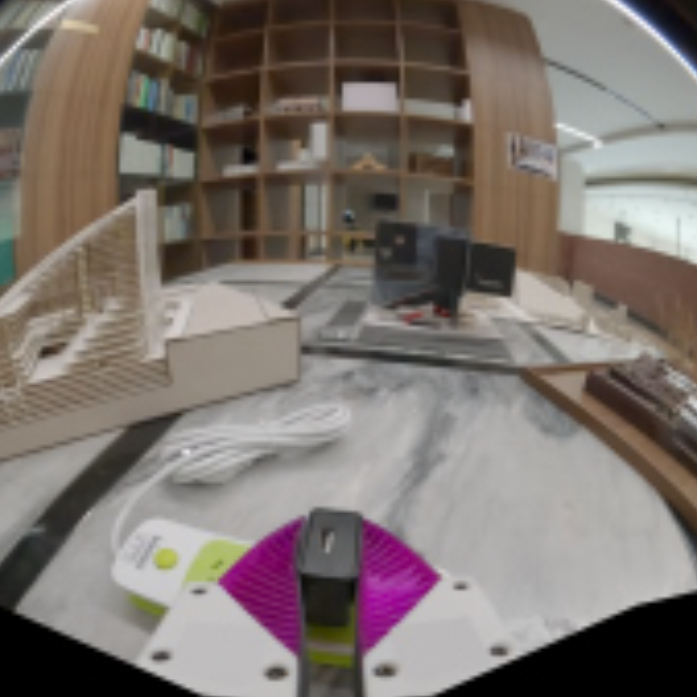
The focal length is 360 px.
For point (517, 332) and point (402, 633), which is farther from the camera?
point (517, 332)
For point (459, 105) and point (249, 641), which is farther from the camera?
point (459, 105)
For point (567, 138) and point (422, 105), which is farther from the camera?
point (567, 138)
